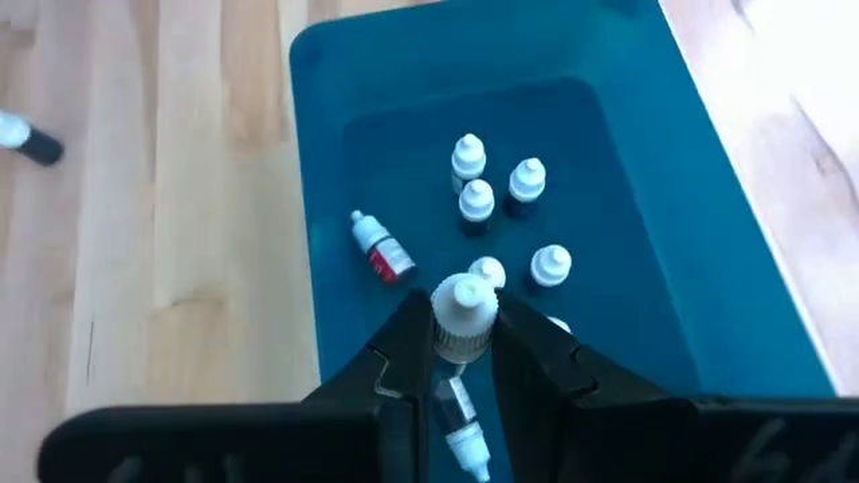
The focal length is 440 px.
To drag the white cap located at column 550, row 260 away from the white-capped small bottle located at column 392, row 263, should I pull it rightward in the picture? yes
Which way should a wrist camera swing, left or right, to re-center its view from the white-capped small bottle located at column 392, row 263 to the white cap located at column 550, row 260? right
